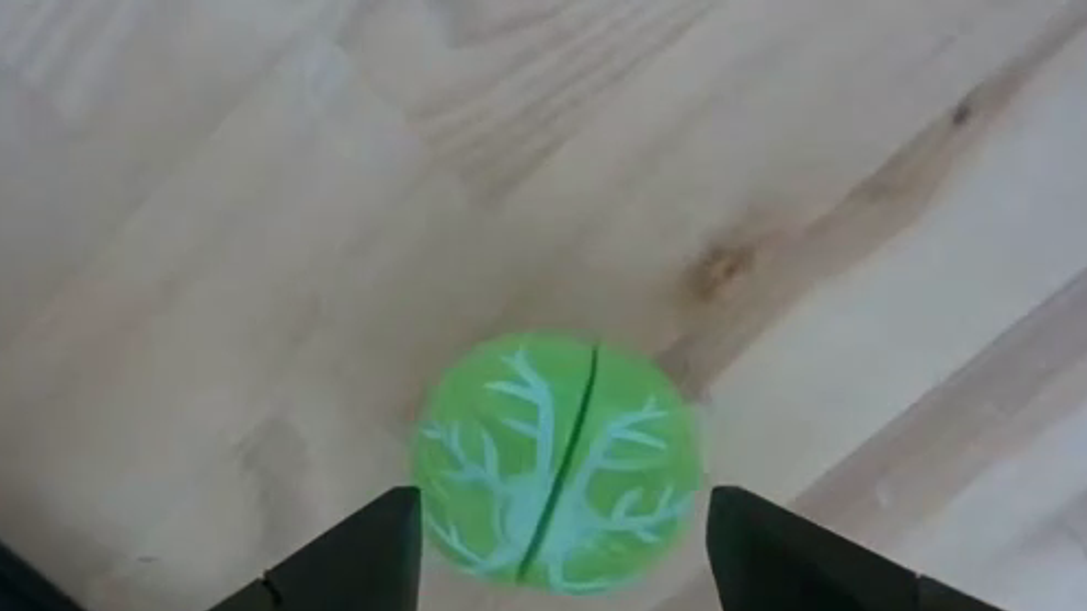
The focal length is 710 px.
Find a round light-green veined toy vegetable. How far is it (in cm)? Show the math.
Pixel: (557, 467)
Edges: (415, 436), (694, 491)
Size in pixels = sqrt((694 - 415)**2 + (491 - 436)**2) = 284 px
Physical size ~ 5.3 cm
Distance = focal length * physical size / size in pixels = 710 * 5.3 / 284 = 13.2 cm
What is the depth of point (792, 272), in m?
0.15
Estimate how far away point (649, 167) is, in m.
0.14
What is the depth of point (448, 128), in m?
0.14
